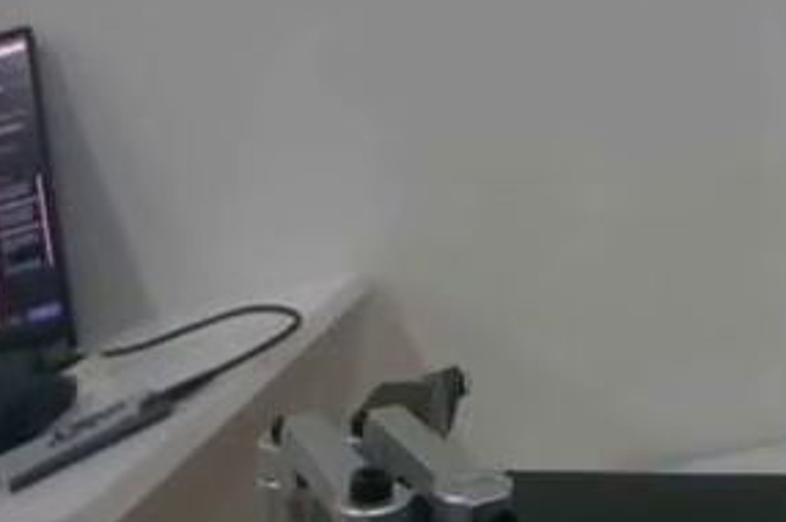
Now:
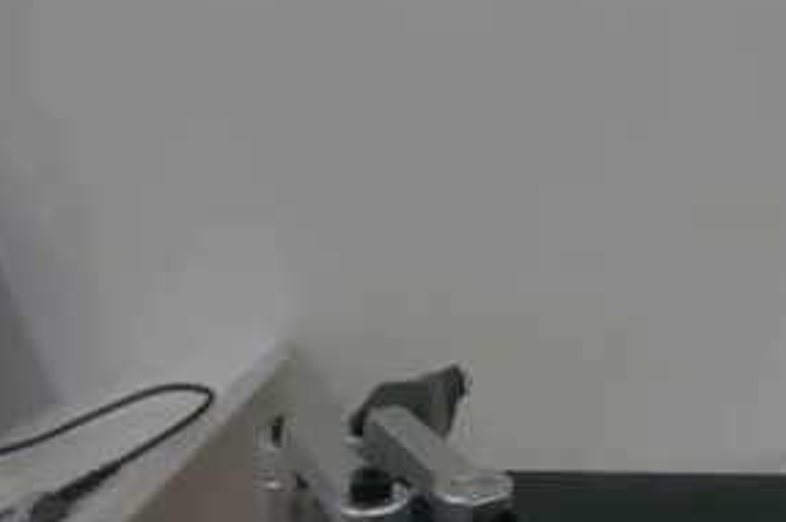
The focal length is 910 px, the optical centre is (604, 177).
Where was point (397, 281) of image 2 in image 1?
[475, 224]
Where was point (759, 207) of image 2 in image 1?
out of view
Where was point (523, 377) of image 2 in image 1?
[590, 325]
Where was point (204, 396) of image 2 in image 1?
[292, 319]
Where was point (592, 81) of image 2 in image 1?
[676, 41]
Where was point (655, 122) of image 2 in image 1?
[735, 85]
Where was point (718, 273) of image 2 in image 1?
out of view
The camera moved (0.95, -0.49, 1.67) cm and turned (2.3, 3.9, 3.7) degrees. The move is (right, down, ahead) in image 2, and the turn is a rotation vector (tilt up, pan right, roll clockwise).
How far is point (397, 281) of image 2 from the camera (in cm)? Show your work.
Match in image 1: (475, 224)
Lens distortion: small
With the camera's turn undone = (475, 224) rotated by (-2.3, -3.9, -3.7) degrees = (415, 272)
Disparity in x = 415 − 397 = 18 px
Pixels from centre = 415 − 604 = -189 px
Depth = (focal length × move right − pixels from centre × move ahead) ÷ disparity = (910 × 0.95 − (-189) × 1.67) ÷ 18 = (864.5 − (-315.63)) ÷ 18 = 1180.13 ÷ 18 = 65.6 cm
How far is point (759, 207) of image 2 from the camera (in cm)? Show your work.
Match in image 1: out of view, so can't triangulate
Depth by eye ≈ 62.4 cm
